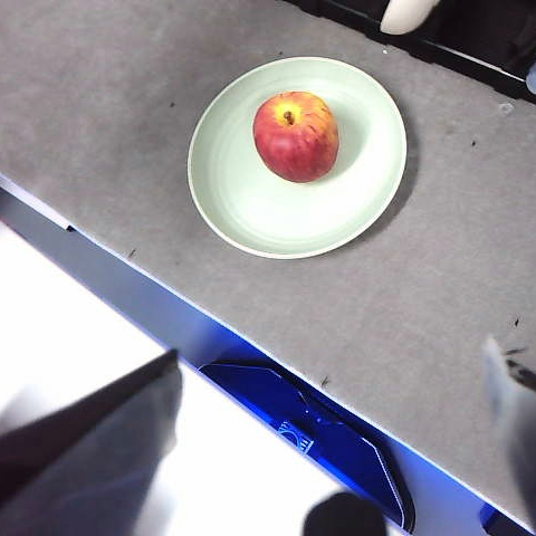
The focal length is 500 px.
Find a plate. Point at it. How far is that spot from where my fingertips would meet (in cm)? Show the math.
Where the fingertips would meet: pixel (336, 363), depth: about 13.4 cm
Plate: pixel (250, 208), depth: about 46.2 cm
Forward = object depth - fingertip depth = 46.2 - 13.4 = 32.8 cm
Right of the fingertips: about -7.9 cm
Down from the fingertips: about -7.9 cm
Distance = sqrt(forward^2 + right^2 + down^2) = sqrt(32.8^2 + (-7.9)^2 + (-7.9)^2) = 34.7 cm
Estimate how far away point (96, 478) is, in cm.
9.0
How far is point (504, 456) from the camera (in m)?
0.382
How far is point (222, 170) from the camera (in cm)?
47.3
